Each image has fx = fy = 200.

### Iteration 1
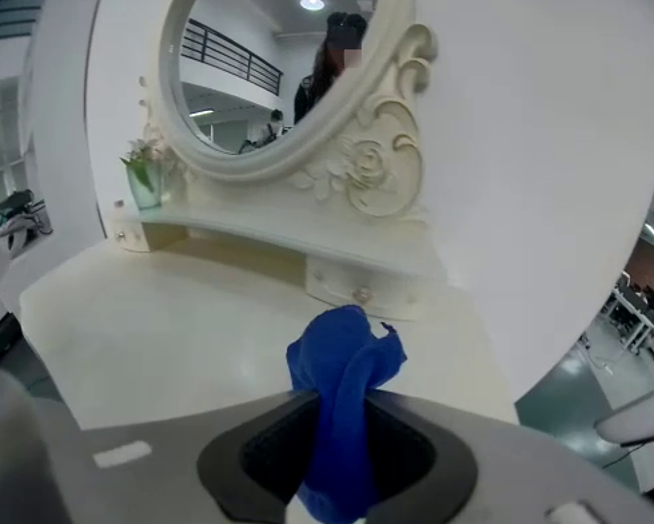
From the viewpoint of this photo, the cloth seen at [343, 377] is 89 millimetres away.
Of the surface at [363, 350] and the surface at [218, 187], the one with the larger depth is the surface at [218, 187].
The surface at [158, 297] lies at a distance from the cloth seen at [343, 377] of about 335 millimetres.

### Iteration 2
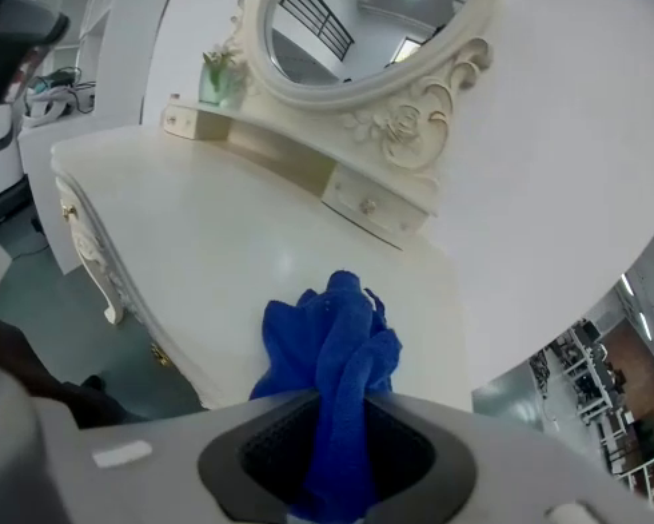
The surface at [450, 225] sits 377 millimetres from the camera.
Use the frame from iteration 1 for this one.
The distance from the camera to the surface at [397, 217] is 313 millimetres.
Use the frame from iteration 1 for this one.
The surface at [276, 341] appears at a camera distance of 226 millimetres.
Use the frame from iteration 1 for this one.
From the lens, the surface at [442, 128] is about 243 millimetres away.
